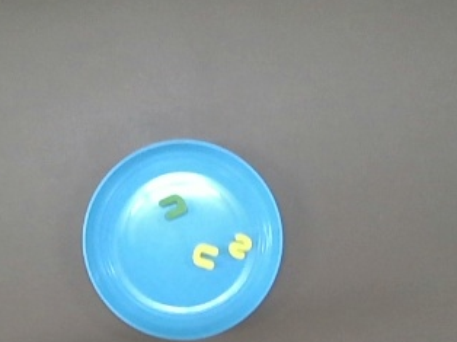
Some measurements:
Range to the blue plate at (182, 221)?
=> 22.5 in
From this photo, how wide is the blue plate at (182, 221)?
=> 7.7 in
